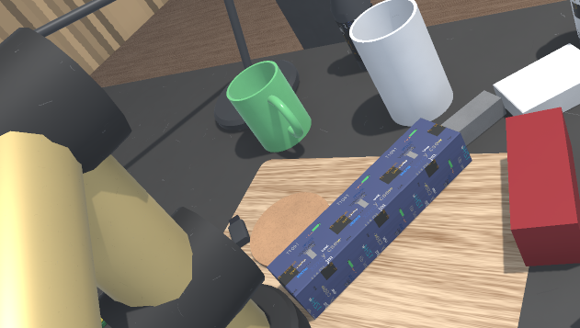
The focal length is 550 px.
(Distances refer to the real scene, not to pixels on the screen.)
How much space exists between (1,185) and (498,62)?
0.49 m

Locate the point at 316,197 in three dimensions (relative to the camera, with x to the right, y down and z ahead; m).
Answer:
(0.027, 0.034, 0.560)

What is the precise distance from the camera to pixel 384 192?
1.546ft

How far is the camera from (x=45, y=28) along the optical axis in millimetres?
586

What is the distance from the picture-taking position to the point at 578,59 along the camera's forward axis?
1.609 ft

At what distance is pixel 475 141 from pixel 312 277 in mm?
203

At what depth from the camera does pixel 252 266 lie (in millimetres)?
381

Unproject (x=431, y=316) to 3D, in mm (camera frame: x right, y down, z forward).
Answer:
(105, 114, 416)

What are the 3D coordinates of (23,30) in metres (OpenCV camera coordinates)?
(-0.141, -0.070, 0.282)

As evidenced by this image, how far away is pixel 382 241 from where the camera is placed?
1.553 feet

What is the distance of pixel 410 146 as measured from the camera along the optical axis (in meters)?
0.49

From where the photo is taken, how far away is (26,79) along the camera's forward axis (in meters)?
0.27

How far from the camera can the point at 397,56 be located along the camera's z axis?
0.51 m

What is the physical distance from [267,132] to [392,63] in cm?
17.7

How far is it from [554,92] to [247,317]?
0.32 m

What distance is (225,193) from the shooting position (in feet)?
2.12
